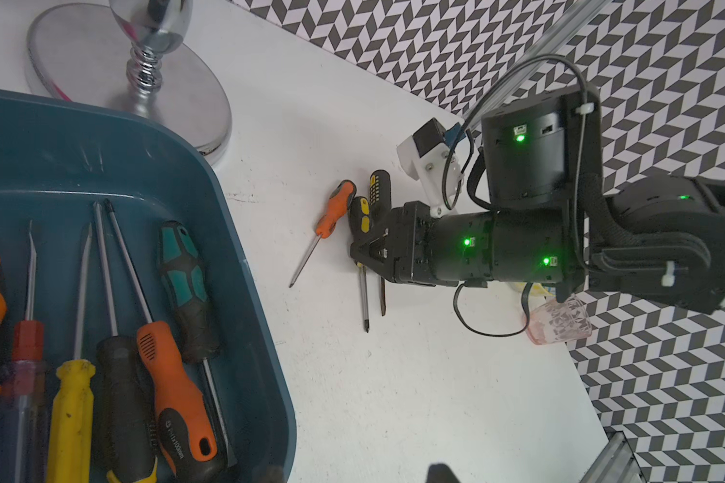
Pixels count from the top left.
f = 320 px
Work out how much the end effector should move sideways and vertically to point at the screwdriver @ (340, 198). Tell me briefly. 0.4 centimetres right and 0.3 centimetres up.
In the approach direction, what's the distance between the fingertips and the screwdriver @ (340, 198)? Tell me briefly. It's 31.8 centimetres.
